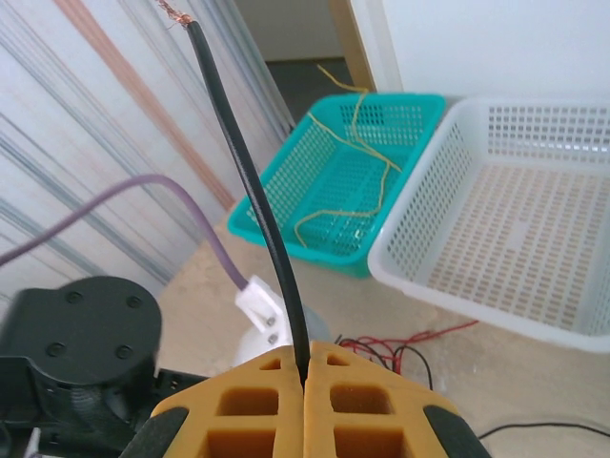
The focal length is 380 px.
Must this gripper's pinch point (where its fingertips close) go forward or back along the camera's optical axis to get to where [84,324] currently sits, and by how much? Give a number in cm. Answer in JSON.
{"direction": "forward", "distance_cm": 8.0}

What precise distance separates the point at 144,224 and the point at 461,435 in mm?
785

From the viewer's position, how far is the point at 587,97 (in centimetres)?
48.9

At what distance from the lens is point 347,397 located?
0.240ft

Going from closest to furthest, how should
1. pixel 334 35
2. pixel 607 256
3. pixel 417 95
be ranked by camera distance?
1. pixel 607 256
2. pixel 417 95
3. pixel 334 35

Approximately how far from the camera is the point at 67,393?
162 mm

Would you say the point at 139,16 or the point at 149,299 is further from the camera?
the point at 139,16

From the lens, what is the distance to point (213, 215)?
2.898 ft

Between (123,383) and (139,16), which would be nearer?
(123,383)

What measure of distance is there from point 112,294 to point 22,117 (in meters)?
0.55

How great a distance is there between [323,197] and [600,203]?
42.2 centimetres

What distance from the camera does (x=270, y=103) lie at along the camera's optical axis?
2.980ft

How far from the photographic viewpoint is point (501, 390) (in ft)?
1.36

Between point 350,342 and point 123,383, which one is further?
point 350,342

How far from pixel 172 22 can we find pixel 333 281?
566mm

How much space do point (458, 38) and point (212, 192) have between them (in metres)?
0.58

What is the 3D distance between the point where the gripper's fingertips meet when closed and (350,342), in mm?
449

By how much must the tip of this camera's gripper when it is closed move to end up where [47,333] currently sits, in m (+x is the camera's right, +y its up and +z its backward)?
(-0.115, -0.014, -0.072)

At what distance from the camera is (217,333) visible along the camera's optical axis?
625mm

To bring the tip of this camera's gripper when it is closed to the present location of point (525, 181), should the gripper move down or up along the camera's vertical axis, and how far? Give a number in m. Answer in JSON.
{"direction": "up", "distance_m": 0.101}

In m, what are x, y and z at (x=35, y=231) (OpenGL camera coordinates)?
(-0.445, -0.008, -0.620)

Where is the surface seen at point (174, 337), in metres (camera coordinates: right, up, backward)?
(-0.225, -0.194, -0.659)

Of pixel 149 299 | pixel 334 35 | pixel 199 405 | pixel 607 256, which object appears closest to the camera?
pixel 199 405

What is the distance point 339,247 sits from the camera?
63.0 cm

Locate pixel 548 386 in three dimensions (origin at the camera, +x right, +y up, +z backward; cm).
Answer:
(26.4, -17.2, -39.9)

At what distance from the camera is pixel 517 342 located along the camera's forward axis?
0.44m

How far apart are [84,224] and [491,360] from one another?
680 millimetres
